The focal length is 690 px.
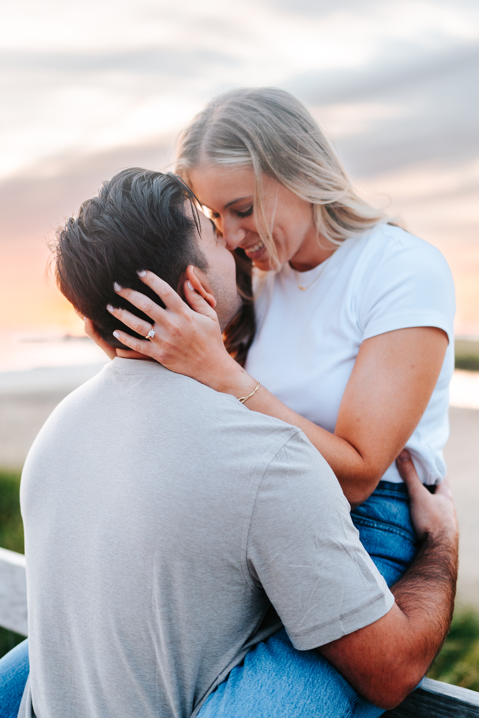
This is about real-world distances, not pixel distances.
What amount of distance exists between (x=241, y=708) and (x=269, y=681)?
0.06 metres

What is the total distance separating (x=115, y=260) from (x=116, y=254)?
1 cm

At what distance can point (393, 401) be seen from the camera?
5.03ft

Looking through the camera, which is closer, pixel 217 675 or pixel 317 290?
pixel 217 675

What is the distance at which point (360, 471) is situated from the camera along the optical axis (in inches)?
58.5

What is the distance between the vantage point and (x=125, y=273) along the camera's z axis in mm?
1210

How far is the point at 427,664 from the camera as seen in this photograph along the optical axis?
117 cm

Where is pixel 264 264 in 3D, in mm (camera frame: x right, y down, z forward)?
(72, -274, 1972)

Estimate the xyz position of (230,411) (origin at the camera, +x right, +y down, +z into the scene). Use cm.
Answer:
(-1, 8, 107)

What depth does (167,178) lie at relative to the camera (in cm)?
125

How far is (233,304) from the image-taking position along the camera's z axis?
4.81 feet

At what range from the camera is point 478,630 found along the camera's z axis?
4.28m

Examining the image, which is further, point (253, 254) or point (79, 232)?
point (253, 254)

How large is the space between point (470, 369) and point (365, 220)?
33.5 feet

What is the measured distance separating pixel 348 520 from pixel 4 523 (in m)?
5.68

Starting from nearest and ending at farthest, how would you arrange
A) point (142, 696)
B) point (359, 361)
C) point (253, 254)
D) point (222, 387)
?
point (142, 696)
point (222, 387)
point (359, 361)
point (253, 254)

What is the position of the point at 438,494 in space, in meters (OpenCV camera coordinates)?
(0.50, 0.34, 1.71)

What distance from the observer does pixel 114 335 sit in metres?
1.25

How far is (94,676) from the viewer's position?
3.63 feet

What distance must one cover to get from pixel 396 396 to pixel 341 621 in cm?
63

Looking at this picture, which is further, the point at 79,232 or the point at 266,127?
the point at 266,127

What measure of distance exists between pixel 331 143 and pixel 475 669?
2.99 metres

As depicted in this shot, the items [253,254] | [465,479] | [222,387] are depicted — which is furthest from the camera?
[465,479]
